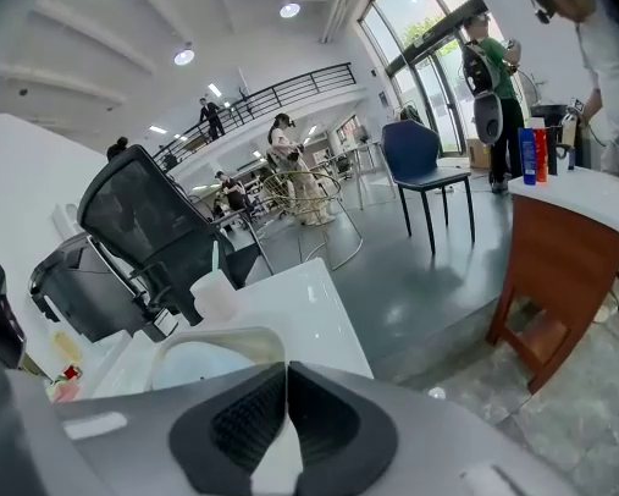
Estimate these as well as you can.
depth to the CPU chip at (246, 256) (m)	no CPU chip in this image
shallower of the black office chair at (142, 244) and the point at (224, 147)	black office chair at (142, 244)
